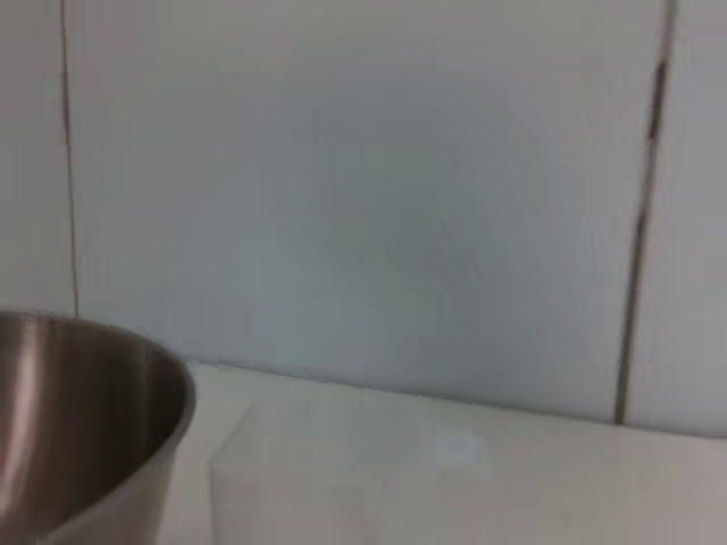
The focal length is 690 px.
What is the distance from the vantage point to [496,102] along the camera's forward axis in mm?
400

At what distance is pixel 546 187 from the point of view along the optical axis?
40.2cm

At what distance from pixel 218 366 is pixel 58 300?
0.487 feet

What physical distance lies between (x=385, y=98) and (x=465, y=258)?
0.110 meters

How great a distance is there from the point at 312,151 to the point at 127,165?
0.478ft

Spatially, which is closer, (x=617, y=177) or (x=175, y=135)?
(x=617, y=177)

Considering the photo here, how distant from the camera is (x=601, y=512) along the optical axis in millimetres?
323

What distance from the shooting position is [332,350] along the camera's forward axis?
18.78 inches

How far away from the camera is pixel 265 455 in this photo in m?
0.364

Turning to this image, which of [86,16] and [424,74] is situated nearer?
[424,74]

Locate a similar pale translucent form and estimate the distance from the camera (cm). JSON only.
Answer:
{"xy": [290, 478], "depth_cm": 34.2}

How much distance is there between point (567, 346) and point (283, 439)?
0.591ft

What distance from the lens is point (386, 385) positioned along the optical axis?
0.468 m

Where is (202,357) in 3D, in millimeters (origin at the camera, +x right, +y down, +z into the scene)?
(-125, 62, 513)

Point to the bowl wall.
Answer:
(102, 419)

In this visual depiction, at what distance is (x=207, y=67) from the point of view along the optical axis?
1.501ft

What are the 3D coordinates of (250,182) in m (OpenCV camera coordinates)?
(-0.082, -0.062, 0.466)

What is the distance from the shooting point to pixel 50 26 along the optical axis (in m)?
0.494
